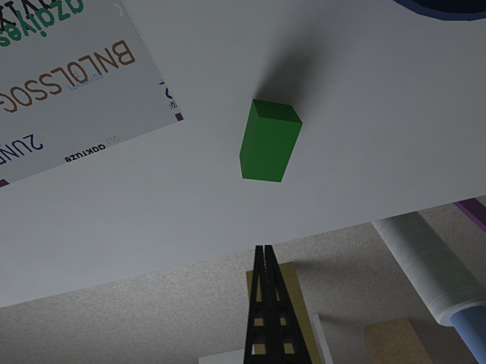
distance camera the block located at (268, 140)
Approx. 172mm

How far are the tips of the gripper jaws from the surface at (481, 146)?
Approx. 244mm

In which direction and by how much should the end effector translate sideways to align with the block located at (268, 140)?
Right: 10mm

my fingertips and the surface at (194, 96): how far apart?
Approx. 118mm

